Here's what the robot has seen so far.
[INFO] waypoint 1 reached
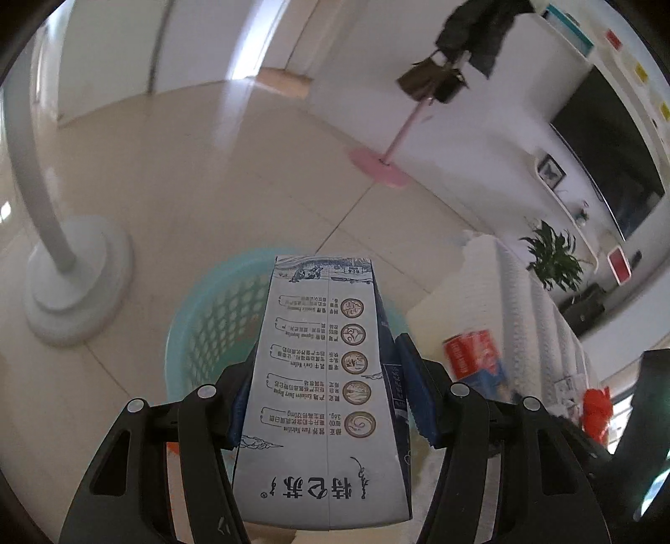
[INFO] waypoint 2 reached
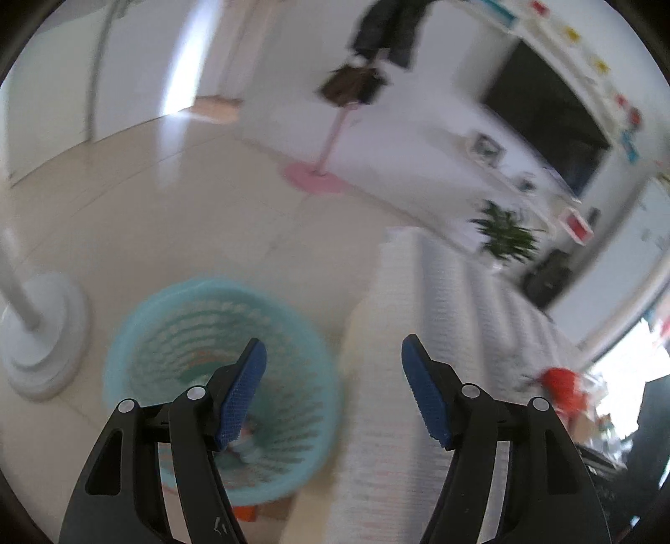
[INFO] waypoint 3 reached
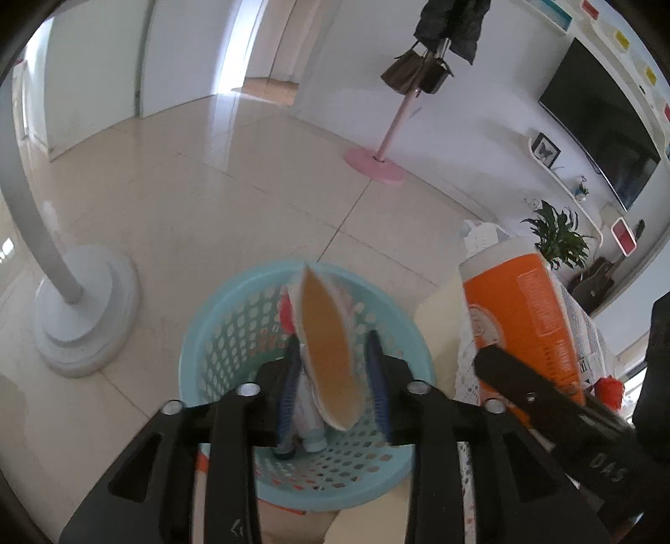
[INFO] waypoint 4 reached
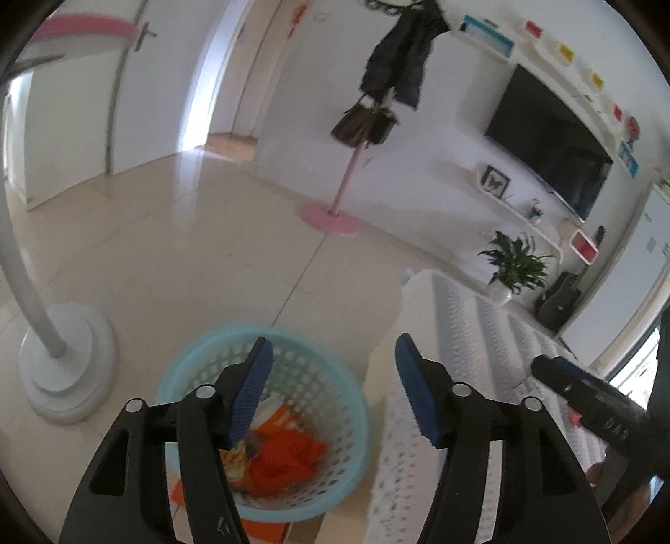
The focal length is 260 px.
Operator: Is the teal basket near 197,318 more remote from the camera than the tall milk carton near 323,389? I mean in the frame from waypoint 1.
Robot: Yep.
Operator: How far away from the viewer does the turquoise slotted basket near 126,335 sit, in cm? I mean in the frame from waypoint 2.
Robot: About 21.7 cm.
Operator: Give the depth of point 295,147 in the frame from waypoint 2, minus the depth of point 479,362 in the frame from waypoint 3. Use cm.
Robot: 142.1 cm.
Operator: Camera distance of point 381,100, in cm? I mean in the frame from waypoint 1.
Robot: About 129.3 cm.
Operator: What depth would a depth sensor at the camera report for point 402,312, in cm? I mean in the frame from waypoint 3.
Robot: About 31.7 cm.
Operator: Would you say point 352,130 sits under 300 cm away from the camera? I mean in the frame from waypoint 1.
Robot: Yep.
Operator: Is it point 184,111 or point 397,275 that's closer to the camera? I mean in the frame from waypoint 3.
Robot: Point 397,275.
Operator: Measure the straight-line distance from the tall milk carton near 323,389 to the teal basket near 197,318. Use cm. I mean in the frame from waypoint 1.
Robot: About 18.6 cm.
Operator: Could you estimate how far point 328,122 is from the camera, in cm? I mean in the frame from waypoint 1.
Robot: About 151.3 cm.
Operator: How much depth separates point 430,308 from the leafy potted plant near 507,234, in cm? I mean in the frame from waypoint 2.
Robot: About 93.4 cm.
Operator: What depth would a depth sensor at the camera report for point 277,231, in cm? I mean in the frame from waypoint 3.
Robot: About 81.4 cm.
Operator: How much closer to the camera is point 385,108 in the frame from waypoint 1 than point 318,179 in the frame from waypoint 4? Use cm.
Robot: 32.4 cm.
